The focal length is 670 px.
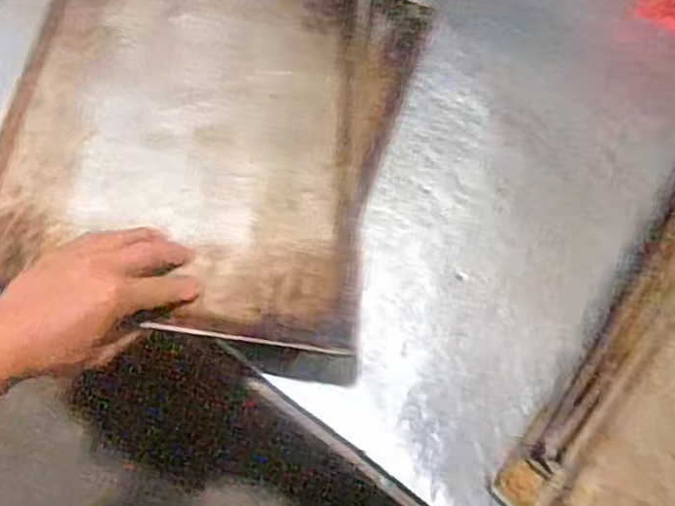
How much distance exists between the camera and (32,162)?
548 mm

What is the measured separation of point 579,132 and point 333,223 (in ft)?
1.132

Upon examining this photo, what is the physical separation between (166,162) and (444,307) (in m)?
0.289

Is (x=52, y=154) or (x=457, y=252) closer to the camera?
(x=52, y=154)

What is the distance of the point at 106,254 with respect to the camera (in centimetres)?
47.0

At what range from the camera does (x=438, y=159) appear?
73.1 centimetres

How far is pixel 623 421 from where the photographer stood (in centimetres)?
62.9

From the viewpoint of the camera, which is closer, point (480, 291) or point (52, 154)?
point (52, 154)

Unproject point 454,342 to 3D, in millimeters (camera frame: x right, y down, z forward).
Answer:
(97, 77, 650)

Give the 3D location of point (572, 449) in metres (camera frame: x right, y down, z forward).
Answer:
(0.180, 0.154, 0.609)

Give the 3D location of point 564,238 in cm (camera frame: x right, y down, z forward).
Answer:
(21.2, -1.9, 71.9)

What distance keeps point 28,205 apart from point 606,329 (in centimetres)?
51.9

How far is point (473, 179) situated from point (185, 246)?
0.325 meters

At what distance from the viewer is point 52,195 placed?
1.773ft

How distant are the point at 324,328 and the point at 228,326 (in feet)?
0.247

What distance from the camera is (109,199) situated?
0.554 metres

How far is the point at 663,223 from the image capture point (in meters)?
0.738

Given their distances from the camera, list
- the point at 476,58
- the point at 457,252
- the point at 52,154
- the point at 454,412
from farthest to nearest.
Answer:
the point at 476,58
the point at 457,252
the point at 454,412
the point at 52,154

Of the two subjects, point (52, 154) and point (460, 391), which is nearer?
point (52, 154)

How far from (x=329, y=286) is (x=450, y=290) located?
0.156m

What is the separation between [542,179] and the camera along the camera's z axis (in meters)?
0.750

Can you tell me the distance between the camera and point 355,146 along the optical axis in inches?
24.55

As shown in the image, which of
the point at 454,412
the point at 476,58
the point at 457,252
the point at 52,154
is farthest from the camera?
the point at 476,58
